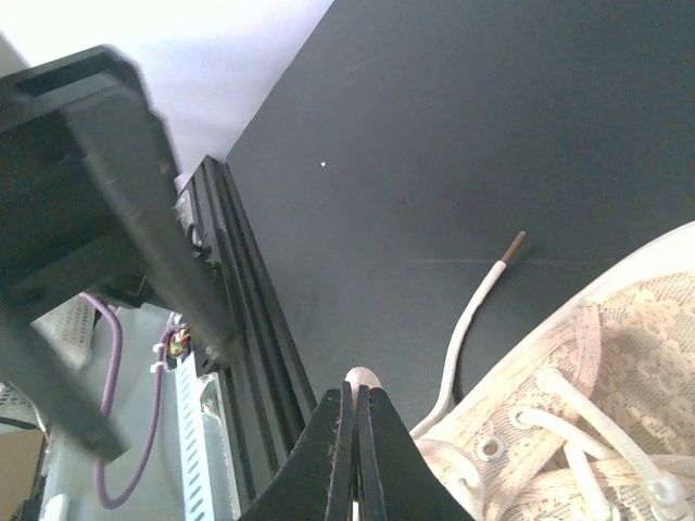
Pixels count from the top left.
**Question:** Looking at this photo, what's the depth of the shoe at pixel (586, 413)?
**Answer:** 12.7 cm

**Question:** What's the distance from my viewpoint to the surface at (73, 30)?
**Answer:** 54.8 cm

**Question:** the depth at the surface at (544, 346)?
**Answer:** 14.8 cm

**Question:** What's the depth to the surface at (634, 495)?
**Answer:** 11.6 cm

**Question:** How far is the shoe at pixel (586, 413) to the surface at (250, 266)?
**Answer:** 35.9 cm

**Question:** In this picture, how far from the camera is the surface at (245, 60)?
**Answer:** 63.5 cm

